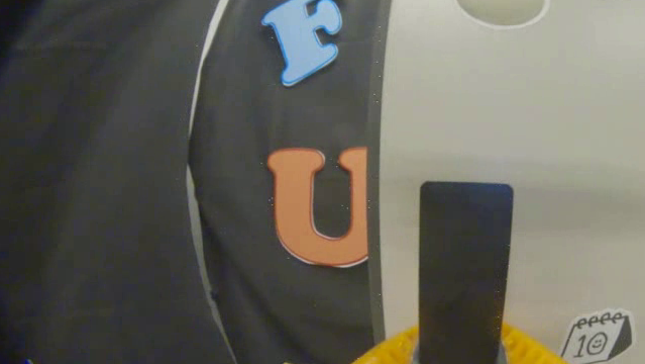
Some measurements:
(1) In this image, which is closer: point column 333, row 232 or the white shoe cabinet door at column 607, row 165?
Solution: The white shoe cabinet door at column 607, row 165.
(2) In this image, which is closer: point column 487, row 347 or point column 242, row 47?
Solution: Point column 487, row 347.
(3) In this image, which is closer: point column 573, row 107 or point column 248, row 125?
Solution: Point column 573, row 107.
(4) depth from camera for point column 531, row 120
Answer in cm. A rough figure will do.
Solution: About 12 cm.
